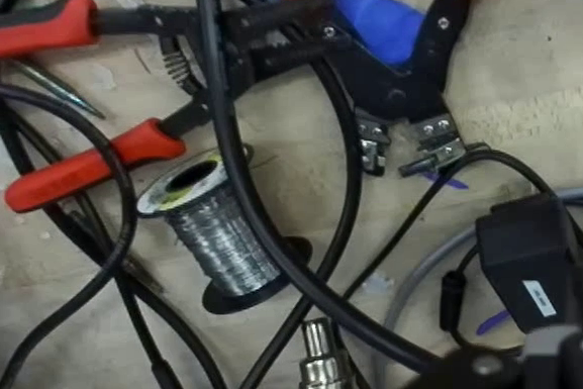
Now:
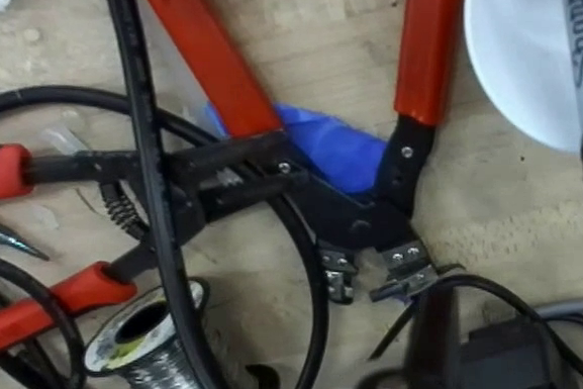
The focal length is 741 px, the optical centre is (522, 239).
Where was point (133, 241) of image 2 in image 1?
[186, 98]
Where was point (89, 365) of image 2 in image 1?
[142, 210]
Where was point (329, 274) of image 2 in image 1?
[364, 143]
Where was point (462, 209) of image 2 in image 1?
[490, 88]
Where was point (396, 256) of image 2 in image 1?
[427, 128]
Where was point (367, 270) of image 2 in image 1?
[399, 143]
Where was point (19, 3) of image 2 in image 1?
out of view
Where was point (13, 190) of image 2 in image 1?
[81, 38]
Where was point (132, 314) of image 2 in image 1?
[181, 171]
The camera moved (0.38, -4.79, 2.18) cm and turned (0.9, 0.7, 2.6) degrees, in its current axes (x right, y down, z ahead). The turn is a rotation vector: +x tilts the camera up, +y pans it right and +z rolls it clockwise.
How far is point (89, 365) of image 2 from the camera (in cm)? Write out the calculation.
Same point in image 1: (142, 210)
Lens distortion: small
With the camera's turn undone = (142, 210) rotated by (-0.9, -0.7, -2.6) degrees = (130, 239)
Disparity in y = 239 - 365 = -126 px
Pixels from centre = 239 - 239 = 0 px
Depth = (focal length * move down - pixels from centre * move ahead) / disparity = (741 * (-4.79) - 0 * 2.18) / (-126) = (-3549.39 - 0) / (-126) = -3549.39 / (-126) = 28.2 cm
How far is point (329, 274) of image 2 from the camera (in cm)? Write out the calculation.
Same point in image 1: (364, 143)
Lens distortion: small
With the camera's turn undone = (364, 143) rotated by (-0.9, -0.7, -2.6) degrees = (351, 162)
Disparity in y = 162 - 274 = -112 px
Pixels from centre = 162 - 239 = -77 px
Depth = (focal length * move down - pixels from centre * move ahead) / disparity = (741 * (-4.79) - (-77) * 2.18) / (-112) = (-3549.39 - (-167.86)) / (-112) = -3381.53 / (-112) = 30.2 cm
